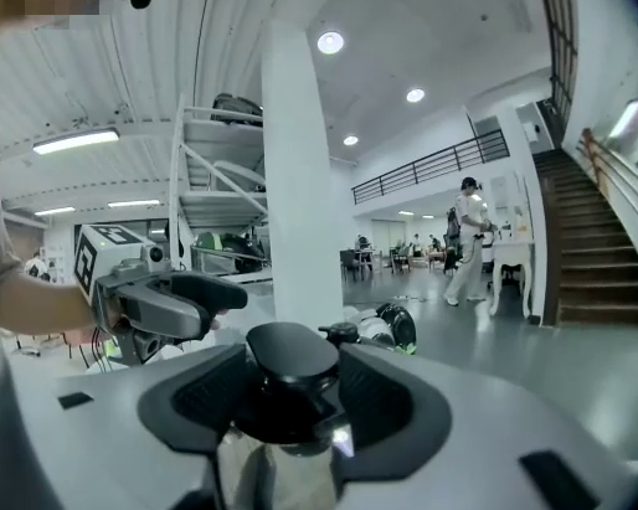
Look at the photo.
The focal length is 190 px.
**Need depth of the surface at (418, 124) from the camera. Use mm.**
5341 mm

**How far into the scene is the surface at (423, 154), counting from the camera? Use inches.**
213.8 in

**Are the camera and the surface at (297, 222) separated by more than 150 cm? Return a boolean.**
false

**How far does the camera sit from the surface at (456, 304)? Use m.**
2.213 m

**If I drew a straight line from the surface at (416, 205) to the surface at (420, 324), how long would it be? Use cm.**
533.2 cm

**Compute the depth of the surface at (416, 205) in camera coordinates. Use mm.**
6004 mm

